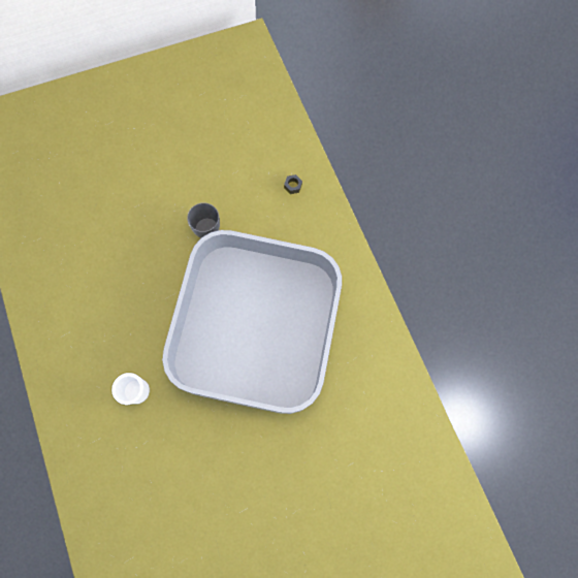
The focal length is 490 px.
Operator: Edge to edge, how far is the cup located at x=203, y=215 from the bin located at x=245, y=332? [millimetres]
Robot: Around 10 mm
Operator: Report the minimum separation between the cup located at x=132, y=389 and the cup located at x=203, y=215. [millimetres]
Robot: Around 272 mm
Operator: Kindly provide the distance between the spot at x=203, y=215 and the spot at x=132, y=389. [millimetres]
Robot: Around 346 mm
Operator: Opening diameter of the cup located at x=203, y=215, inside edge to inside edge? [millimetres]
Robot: Around 55 mm
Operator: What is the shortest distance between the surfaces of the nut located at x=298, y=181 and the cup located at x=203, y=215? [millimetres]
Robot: Around 146 mm
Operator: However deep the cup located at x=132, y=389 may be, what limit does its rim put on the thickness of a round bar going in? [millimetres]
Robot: Around 42 mm
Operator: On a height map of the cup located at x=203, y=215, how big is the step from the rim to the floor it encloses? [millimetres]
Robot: Around 54 mm
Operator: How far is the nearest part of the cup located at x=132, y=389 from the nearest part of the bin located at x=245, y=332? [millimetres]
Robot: Around 43 mm
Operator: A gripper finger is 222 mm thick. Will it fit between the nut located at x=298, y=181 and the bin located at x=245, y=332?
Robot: No
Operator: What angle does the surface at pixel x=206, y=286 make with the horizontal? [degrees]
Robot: Around 0°
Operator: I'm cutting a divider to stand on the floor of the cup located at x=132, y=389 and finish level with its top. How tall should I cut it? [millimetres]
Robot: Around 49 mm
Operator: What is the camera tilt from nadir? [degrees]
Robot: Around 16°
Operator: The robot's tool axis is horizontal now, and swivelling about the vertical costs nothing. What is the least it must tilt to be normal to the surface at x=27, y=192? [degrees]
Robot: Around 90°
